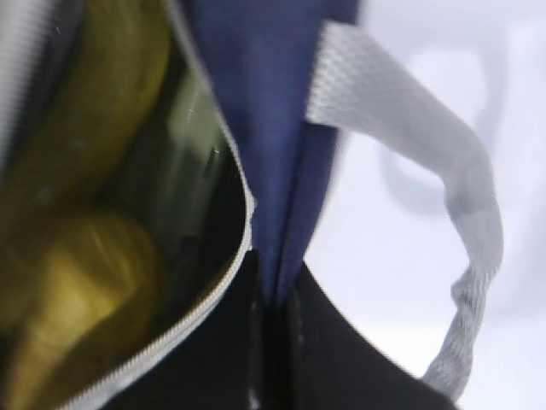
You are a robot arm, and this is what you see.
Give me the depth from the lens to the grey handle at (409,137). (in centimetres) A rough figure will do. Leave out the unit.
23
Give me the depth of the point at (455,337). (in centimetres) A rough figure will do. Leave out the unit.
23
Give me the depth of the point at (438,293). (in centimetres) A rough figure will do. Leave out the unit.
23
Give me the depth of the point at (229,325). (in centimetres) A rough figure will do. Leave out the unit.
8
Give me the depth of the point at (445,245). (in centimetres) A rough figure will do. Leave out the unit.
23
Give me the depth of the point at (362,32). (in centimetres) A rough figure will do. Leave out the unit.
23
